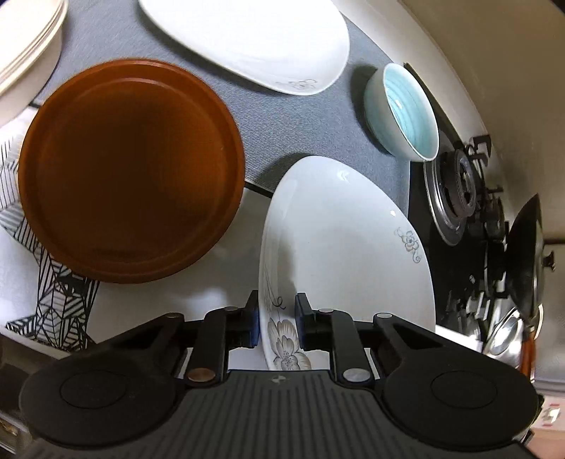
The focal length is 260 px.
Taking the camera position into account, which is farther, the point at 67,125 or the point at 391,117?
the point at 391,117

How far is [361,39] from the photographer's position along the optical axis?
0.265 m

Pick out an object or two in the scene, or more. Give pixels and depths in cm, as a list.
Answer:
- white flowered plate (348, 244): 19.2 cm
- brown plate (131, 170): 12.7 cm
- blue bowl (406, 109): 27.6 cm
- stove (459, 187): 32.7 cm

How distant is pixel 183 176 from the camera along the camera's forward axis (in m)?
0.144

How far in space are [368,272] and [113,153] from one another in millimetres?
196

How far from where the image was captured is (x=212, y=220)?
0.495 feet

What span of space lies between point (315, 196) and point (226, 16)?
16.8 cm

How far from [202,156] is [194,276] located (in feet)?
0.236

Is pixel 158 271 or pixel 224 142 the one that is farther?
pixel 224 142

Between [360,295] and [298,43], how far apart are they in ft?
0.738

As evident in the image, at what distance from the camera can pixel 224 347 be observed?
74mm

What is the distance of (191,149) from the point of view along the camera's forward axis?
145mm

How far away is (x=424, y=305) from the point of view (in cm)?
21.3

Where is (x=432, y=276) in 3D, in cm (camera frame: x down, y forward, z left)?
(5.8, 32.2, -21.5)

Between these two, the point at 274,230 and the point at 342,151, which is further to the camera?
the point at 342,151

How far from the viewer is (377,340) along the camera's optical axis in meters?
0.084

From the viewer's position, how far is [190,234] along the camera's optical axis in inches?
5.73

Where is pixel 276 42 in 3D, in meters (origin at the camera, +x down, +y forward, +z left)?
(-0.165, 0.180, 0.002)
